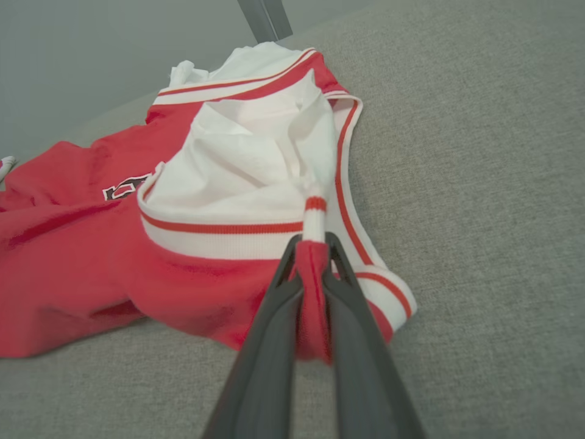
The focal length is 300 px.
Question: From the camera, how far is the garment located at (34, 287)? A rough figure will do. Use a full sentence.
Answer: In camera coordinates, the garment located at (34, 287) has a depth of 7 inches.

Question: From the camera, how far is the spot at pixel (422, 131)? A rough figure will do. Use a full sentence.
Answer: In camera coordinates, the spot at pixel (422, 131) has a depth of 7 inches.

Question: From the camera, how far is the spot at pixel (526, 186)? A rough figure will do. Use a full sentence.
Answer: In camera coordinates, the spot at pixel (526, 186) has a depth of 5 inches.

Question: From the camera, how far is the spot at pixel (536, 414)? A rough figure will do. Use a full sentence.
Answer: In camera coordinates, the spot at pixel (536, 414) has a depth of 4 inches.

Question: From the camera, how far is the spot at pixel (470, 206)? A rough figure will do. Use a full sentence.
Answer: In camera coordinates, the spot at pixel (470, 206) has a depth of 6 inches.

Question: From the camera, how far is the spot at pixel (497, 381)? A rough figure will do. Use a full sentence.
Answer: In camera coordinates, the spot at pixel (497, 381) has a depth of 4 inches.

